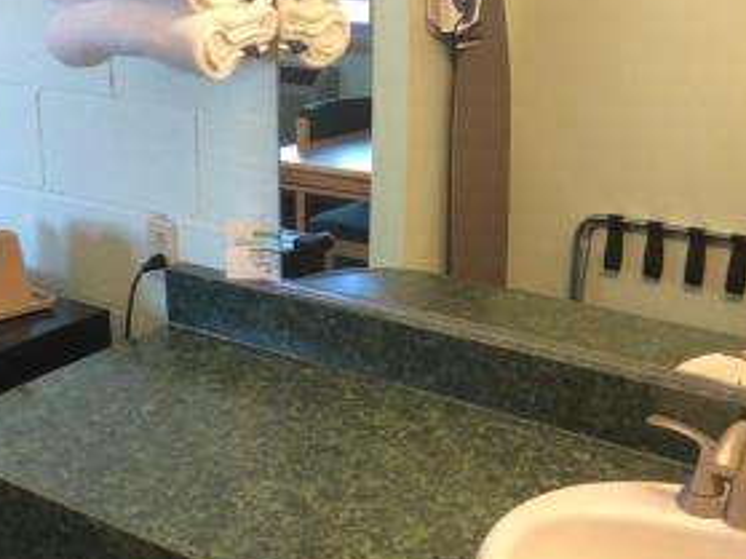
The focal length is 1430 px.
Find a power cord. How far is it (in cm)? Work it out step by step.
Pixel: (135, 284)
Edge pixels: (124, 341), (156, 255)
Span in pixels = sqrt((156 - 124)^2 + (341 - 255)^2) = 92 px
True span: about 13.7 cm
Depth = focal length * true span / span in pixels = 1430 * 13.7 / 92 = 212.9 cm
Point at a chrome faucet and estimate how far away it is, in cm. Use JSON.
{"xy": [744, 482], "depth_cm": 153.7}
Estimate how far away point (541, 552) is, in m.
1.536
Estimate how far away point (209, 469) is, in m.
1.660
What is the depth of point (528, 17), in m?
1.794
